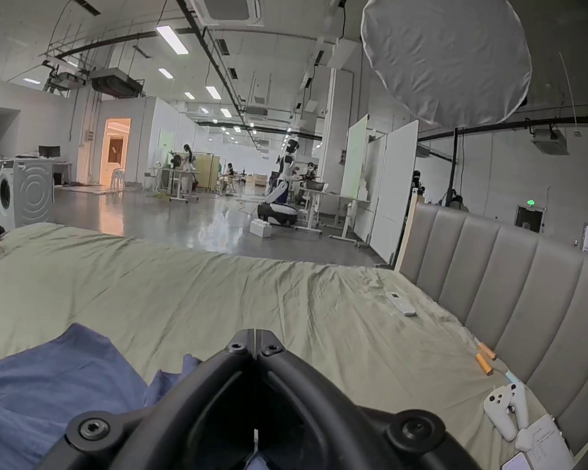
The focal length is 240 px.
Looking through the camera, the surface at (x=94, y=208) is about 3.17m away.
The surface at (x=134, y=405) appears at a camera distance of 0.23m.
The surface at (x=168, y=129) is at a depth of 6.06m.
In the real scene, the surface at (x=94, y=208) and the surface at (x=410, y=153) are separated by 5.02m, point to point.
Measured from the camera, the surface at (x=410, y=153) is 2.42m away.
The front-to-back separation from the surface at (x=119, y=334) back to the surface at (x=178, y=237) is 2.32m.
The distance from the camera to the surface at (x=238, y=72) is 6.12m.
